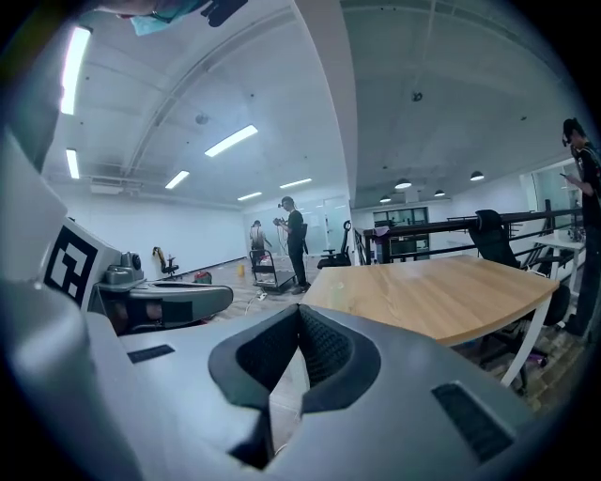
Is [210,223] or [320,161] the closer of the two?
[320,161]

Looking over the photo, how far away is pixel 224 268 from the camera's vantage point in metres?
5.034

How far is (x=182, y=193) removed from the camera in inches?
168.71

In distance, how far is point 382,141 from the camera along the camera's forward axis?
9.669ft

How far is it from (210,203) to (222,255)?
2.258 metres

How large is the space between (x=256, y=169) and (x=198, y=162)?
178.8cm

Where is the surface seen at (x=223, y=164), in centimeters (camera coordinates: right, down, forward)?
(-231.7, -215.3, 363.1)

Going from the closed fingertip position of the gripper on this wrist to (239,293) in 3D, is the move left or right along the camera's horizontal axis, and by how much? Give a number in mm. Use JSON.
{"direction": "left", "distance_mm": 1241}

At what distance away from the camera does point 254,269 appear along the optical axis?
8.212ft

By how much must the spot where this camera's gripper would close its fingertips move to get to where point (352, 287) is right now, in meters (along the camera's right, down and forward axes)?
(0.266, 0.202, 0.559)

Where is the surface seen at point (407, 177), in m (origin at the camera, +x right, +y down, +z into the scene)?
(4.290, -2.439, 4.694)

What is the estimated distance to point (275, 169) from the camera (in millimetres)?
4442

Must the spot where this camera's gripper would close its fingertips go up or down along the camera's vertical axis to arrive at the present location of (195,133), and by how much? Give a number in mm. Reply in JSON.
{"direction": "up", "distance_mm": 2352}

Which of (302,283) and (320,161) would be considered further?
(320,161)

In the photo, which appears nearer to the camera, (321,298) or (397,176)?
(321,298)

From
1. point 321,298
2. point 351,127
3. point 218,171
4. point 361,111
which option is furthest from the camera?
point 218,171

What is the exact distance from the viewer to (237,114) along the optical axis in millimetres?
2149

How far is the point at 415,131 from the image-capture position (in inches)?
94.95

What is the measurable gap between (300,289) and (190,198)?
213.10 inches

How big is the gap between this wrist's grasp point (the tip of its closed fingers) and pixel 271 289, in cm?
283.3

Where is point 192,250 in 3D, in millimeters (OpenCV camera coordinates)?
(-4051, 491, 4550)

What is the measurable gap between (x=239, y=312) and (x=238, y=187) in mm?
4639

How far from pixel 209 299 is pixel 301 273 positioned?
2547 millimetres

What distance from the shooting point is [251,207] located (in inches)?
246.85

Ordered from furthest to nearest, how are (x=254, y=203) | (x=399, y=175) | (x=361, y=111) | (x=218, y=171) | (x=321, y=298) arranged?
(x=254, y=203), (x=399, y=175), (x=218, y=171), (x=361, y=111), (x=321, y=298)

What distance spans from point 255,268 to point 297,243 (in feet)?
2.882

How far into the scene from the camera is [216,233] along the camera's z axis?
5454 millimetres
